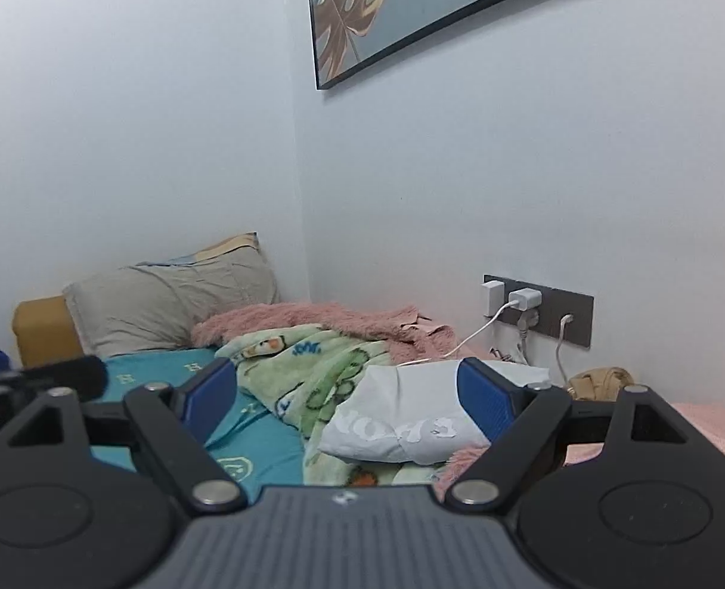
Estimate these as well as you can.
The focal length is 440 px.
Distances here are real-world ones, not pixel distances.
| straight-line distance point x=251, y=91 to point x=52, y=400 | 1629 mm. |
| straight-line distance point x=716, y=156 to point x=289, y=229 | 1437 mm. |
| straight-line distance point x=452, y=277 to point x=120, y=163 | 1151 mm. |
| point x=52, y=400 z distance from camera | 76 mm. |
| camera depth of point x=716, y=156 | 403 mm. |
